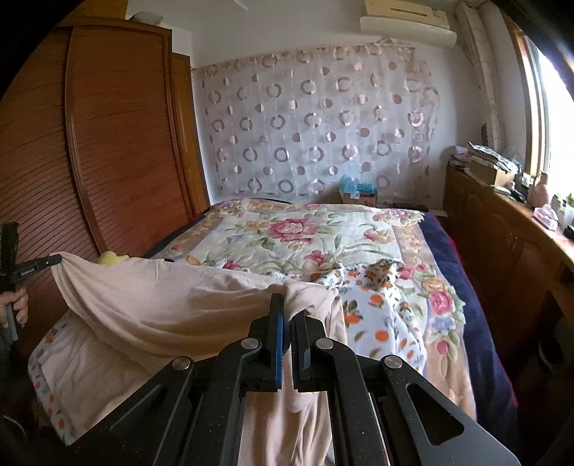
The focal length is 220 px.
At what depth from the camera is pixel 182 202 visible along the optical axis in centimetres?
129.1

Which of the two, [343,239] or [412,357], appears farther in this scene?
[343,239]

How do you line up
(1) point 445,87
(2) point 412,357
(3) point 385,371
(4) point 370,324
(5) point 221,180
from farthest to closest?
1. (5) point 221,180
2. (1) point 445,87
3. (2) point 412,357
4. (4) point 370,324
5. (3) point 385,371

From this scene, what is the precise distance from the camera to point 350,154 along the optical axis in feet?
5.80

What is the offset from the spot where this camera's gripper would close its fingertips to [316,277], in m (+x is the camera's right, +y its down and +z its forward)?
(0.109, 0.084, 0.646)

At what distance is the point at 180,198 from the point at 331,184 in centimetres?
130.4

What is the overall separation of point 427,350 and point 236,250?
0.88 metres

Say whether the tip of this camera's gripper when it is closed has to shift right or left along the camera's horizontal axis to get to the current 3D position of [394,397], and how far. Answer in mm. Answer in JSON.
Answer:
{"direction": "right", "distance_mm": 32}

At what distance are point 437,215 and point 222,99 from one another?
7.341ft

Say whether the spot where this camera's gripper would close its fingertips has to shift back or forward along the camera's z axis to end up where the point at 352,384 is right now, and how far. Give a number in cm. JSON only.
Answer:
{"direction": "back", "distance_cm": 7.4}

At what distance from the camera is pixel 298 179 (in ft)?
6.58

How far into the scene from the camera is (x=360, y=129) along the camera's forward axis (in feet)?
5.36

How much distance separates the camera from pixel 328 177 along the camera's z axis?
1927 millimetres

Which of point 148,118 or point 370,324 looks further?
point 148,118

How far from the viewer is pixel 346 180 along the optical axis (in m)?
1.86

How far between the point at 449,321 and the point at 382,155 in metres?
1.56

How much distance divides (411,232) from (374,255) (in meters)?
0.33

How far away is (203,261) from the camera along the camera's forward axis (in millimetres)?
939

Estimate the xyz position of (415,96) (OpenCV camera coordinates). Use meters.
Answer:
(1.086, -1.230, 1.301)

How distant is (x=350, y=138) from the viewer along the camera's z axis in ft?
5.58

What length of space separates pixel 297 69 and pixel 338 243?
1.58m

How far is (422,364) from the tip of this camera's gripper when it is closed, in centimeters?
46.6

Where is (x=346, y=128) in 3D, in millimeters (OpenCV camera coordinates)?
(521, -984, 1662)

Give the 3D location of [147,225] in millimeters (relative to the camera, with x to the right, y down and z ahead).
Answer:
(-747, -100, 1027)

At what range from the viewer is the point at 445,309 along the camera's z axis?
1.896ft

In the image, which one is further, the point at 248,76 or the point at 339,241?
the point at 248,76

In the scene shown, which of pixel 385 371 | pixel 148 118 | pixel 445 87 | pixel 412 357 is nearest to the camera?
pixel 385 371
